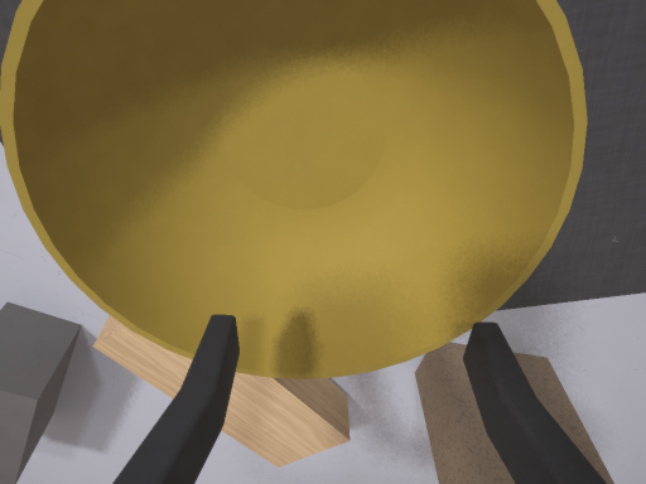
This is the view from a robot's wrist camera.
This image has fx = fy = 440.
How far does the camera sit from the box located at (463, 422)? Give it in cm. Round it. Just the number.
19
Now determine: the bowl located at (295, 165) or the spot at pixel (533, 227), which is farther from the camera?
bowl located at (295, 165)
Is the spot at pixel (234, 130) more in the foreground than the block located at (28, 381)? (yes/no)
yes
